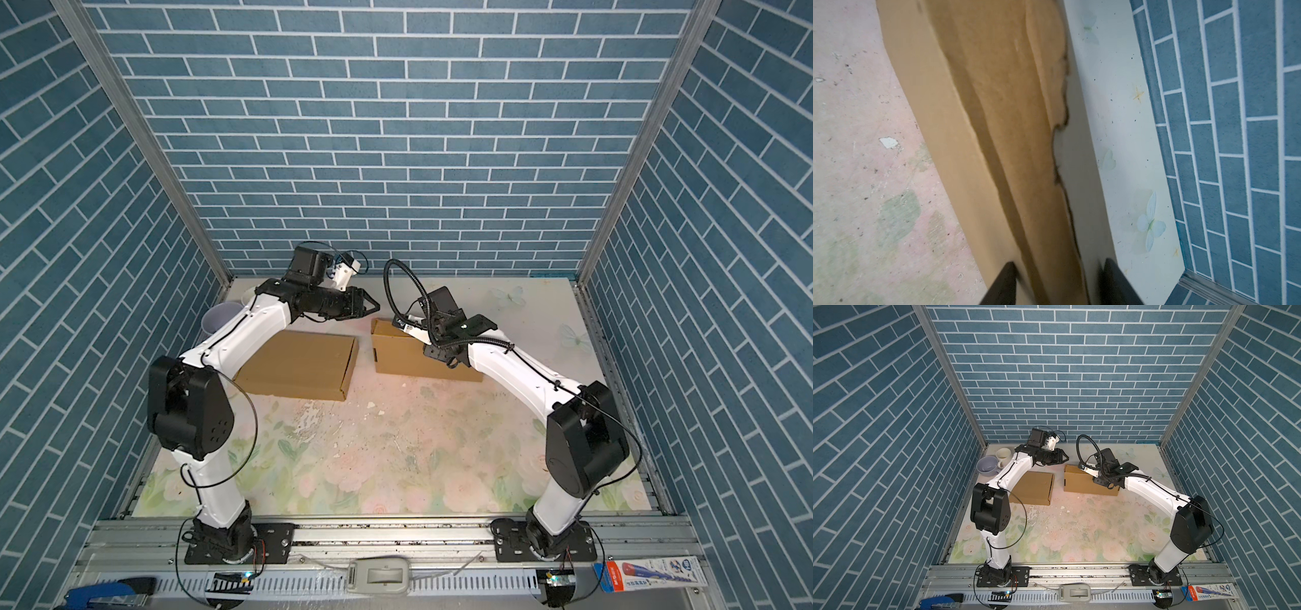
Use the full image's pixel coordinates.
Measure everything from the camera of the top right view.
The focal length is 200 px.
Give the depth of the box seen at (989, 94) relative to the camera. Use cm. about 6.2 cm
How far apart, point to point, are the point at (1273, 148) and the box seen at (989, 94)? Use cm. about 44.0 cm
Check whether the distance from the camera to the point at (1005, 113) is below 14 cm. yes
Tell me the distance from the viewpoint to the point at (891, 231). Use cm. about 18.1 cm
